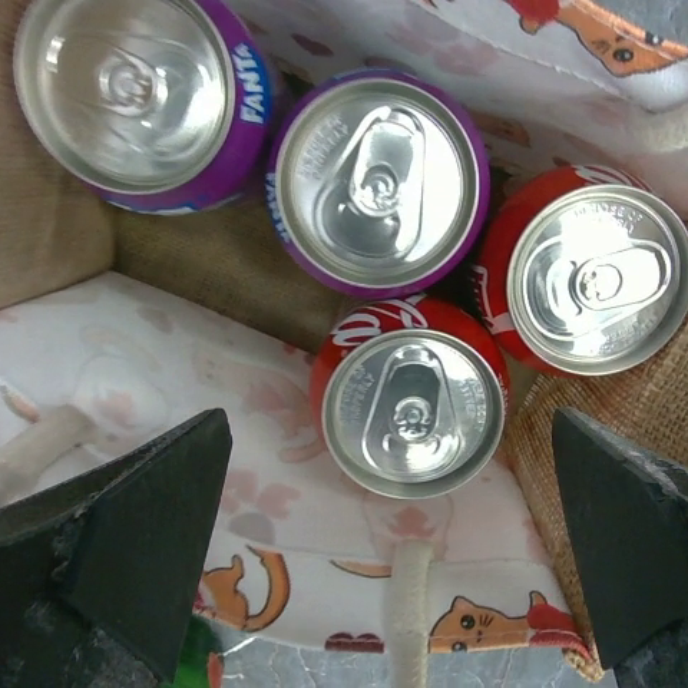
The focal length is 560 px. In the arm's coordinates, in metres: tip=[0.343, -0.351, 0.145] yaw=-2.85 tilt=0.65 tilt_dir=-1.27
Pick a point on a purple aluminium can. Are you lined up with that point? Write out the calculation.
Purple aluminium can: pixel (379, 172)
Spot straight below the gripper: (387, 398)
Error right in the image ≈ -0.002 m
Error up in the image ≈ 0.063 m
Image right, in the arm's axes = (cos(yaw), sin(yaw)) = (cos(-2.85), sin(-2.85)) = (-0.958, -0.287)
Image up, in the arm's axes = (-sin(yaw), cos(yaw)) = (0.287, -0.958)
Move = error right · image right + error up · image up = -0.002 · (-0.958, -0.287) + 0.063 · (0.287, -0.958) = (0.020, -0.060) m
Target = tip + move = (0.343, -0.351) + (0.020, -0.060) = (0.363, -0.411) m
Length of the move = √(0.020² + (-0.060)²) = 0.063 m
Lined up (within 0.02 m)? 0.063 ≥ 0.02, so no
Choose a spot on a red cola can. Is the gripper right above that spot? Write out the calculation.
Red cola can: pixel (410, 373)
Spot straight below the gripper: (387, 398)
Error right in the image ≈ 0.006 m
Error up in the image ≈ 0.007 m
Image right, in the arm's axes = (cos(yaw), sin(yaw)) = (cos(-2.85), sin(-2.85)) = (-0.958, -0.287)
Image up, in the arm's axes = (-sin(yaw), cos(yaw)) = (0.287, -0.958)
Move = error right · image right + error up · image up = 0.006 · (-0.958, -0.287) + 0.007 · (0.287, -0.958) = (-0.004, -0.008) m
Target = tip + move = (0.343, -0.351) + (-0.004, -0.008) = (0.339, -0.359) m
Length of the move = √((-0.004)² + (-0.008)²) = 0.009 m
Lined up (within 0.02 m)? 0.009 < 0.02, so yes
